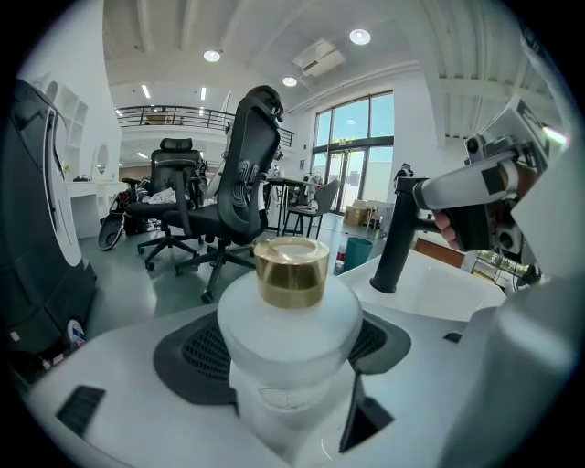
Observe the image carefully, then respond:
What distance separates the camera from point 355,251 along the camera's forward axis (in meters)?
1.050

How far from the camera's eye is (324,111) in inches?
165.17

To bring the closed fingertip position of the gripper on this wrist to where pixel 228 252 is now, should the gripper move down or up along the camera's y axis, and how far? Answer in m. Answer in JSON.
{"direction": "down", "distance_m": 0.077}

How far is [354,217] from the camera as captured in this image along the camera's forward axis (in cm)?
341.1

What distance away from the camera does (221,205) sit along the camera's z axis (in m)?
0.552

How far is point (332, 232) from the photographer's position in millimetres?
2469

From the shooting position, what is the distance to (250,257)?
119.6cm

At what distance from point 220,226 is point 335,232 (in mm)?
2230

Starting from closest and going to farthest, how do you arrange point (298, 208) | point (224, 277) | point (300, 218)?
point (224, 277), point (298, 208), point (300, 218)

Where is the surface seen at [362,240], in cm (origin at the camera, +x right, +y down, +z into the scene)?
(64.6, 6.1, 113.4)

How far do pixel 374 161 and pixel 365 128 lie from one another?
1.141m

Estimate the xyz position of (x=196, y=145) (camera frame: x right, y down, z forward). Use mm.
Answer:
(-3279, -3134, 3833)

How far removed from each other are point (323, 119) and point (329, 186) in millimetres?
5177

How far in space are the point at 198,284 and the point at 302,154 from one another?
583.4 centimetres

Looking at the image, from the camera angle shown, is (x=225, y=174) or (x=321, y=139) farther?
(x=321, y=139)

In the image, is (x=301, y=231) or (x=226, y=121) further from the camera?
(x=226, y=121)

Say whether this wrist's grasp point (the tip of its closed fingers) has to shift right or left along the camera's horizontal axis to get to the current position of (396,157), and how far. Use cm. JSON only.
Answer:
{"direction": "right", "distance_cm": 269.5}

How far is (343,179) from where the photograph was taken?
14.311 feet

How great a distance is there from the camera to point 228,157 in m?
0.500

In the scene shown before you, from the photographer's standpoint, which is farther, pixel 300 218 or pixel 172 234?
pixel 300 218

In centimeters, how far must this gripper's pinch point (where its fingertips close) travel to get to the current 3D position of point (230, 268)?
100.5

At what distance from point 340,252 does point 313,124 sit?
5632 mm

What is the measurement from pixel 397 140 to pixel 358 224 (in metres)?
2.466

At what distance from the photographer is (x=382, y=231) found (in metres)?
3.108

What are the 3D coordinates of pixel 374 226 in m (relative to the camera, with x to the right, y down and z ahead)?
(2.183, -0.200, 3.214)

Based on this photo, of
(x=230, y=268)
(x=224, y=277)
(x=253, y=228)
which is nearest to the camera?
(x=253, y=228)

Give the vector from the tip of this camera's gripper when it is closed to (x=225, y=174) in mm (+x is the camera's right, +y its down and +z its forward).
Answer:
(-282, -309, 419)
